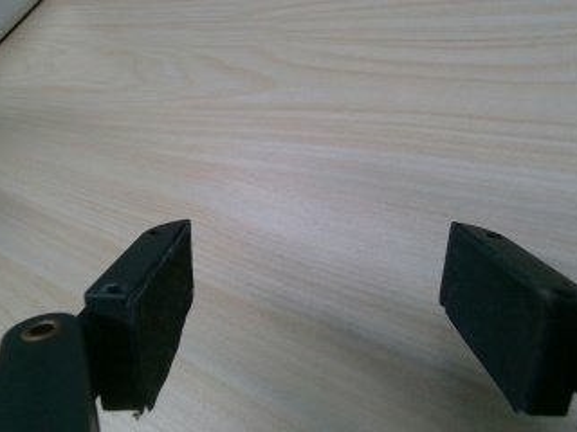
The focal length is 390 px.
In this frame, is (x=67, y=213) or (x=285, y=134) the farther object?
(x=67, y=213)

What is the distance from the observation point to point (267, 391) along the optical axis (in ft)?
0.408

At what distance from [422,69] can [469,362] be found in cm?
12.0

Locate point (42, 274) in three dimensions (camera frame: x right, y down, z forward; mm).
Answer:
(-120, 29, 188)

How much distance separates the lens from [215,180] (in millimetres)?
179

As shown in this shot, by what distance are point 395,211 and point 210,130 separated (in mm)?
105

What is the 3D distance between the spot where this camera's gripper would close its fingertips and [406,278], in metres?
0.038

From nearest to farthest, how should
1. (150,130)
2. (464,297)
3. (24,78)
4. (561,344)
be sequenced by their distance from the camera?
1. (561,344)
2. (464,297)
3. (150,130)
4. (24,78)

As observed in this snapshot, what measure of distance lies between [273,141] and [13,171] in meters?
0.181

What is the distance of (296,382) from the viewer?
12.3 centimetres

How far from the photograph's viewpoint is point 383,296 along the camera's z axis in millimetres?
127

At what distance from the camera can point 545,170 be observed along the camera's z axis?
0.423 ft

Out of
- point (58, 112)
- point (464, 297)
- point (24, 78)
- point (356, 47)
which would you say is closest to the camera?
point (464, 297)

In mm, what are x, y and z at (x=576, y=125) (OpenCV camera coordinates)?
(96, -31, 133)

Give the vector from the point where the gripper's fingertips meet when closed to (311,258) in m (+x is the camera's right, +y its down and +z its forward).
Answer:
(0.002, 0.009, 0.030)

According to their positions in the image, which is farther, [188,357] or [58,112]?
[58,112]

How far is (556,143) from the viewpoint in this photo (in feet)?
0.434

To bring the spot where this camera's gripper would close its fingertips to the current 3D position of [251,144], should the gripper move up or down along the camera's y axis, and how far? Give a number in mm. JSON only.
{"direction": "up", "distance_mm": 40}

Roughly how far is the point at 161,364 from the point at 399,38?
173mm

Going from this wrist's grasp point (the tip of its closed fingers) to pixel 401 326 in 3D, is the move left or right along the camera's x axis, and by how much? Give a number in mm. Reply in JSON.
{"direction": "right", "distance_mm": 28}

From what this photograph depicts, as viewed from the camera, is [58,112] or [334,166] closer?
[334,166]

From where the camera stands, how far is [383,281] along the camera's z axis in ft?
0.424

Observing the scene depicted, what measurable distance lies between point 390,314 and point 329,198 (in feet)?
0.164

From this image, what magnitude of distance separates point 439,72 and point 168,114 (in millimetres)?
140

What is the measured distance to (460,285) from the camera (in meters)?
0.090

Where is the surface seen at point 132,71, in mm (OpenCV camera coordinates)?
(-103, -96, 255)

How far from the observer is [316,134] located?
0.562 feet
